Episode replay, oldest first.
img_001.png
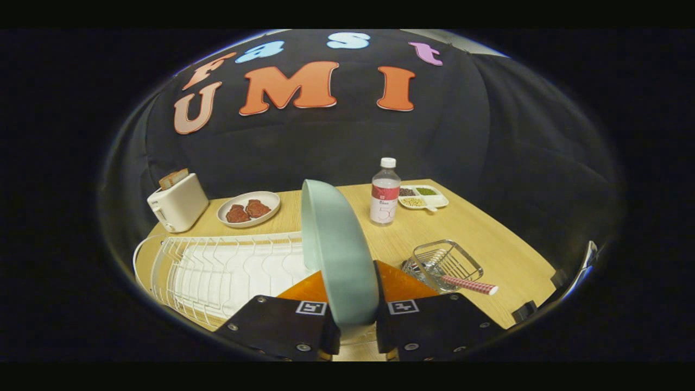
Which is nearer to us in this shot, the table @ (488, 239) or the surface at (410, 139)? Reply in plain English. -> The table @ (488, 239) sits closer.
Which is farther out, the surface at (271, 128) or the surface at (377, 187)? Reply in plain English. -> The surface at (271, 128), I'd say.
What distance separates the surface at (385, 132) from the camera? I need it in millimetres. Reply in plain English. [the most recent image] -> 597 mm or so.
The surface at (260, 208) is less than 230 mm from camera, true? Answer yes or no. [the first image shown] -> No
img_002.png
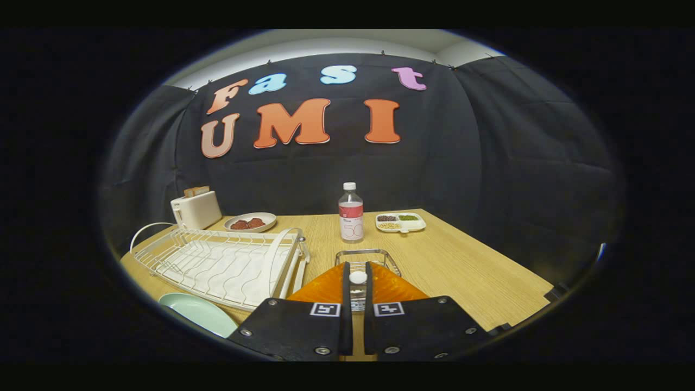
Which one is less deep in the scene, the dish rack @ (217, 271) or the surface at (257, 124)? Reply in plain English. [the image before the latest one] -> The dish rack @ (217, 271) is closer to the camera.
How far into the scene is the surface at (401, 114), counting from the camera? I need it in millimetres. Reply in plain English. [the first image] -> The surface at (401, 114) sits about 564 mm away.
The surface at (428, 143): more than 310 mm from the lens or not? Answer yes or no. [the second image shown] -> Yes
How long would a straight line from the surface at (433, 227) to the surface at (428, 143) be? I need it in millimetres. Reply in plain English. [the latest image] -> About 434 mm, straight-line.
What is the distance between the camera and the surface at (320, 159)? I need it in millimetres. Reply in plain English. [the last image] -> About 689 mm from the camera.
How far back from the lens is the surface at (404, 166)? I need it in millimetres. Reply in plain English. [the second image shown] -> Somewhere near 711 mm.
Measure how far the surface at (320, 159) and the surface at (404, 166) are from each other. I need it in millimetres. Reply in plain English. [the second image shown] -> I get 352 mm.
